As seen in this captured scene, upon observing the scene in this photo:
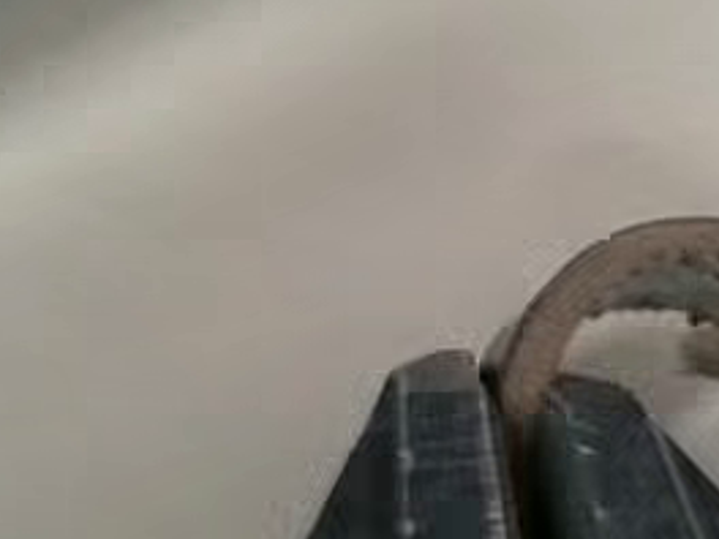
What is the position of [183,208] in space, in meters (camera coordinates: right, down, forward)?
(-0.019, -0.007, 0.121)

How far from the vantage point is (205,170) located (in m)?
0.123

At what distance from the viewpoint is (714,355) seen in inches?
4.50

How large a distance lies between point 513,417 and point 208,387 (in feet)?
0.105

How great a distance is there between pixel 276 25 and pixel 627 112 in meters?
0.042

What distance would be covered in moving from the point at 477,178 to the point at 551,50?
0.019m

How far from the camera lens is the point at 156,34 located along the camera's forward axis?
0.422 feet

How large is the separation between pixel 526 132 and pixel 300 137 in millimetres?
25

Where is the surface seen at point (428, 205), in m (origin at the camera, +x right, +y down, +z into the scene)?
(0.008, -0.007, 0.118)

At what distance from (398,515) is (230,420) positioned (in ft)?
0.129

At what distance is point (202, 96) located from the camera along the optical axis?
0.415ft

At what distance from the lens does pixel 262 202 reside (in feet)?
0.398

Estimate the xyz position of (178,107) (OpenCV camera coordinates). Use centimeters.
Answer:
(-2.0, -1.8, 12.6)

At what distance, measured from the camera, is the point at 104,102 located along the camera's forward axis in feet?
0.413

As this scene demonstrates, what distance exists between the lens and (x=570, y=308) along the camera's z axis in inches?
4.25

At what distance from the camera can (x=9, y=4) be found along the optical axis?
5.05 inches

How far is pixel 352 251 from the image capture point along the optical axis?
0.384ft
